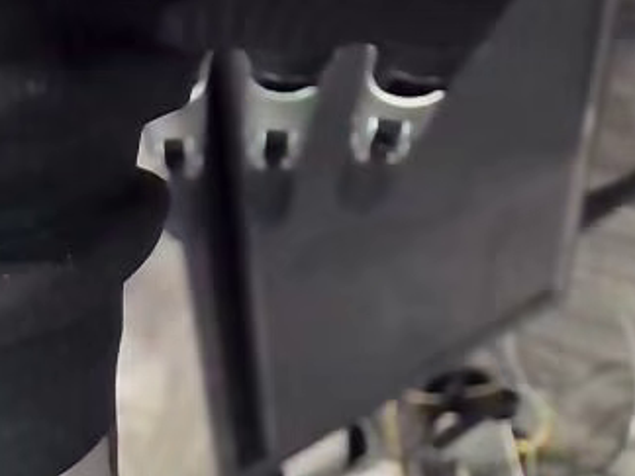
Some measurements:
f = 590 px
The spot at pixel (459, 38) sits 90 millimeters from the camera.
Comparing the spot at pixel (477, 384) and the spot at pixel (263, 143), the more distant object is the spot at pixel (477, 384).
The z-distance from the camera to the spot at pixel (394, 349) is 465 millimeters.
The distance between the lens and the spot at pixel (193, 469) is 349 millimeters.
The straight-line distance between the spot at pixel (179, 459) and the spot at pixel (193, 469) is 16 millimeters.
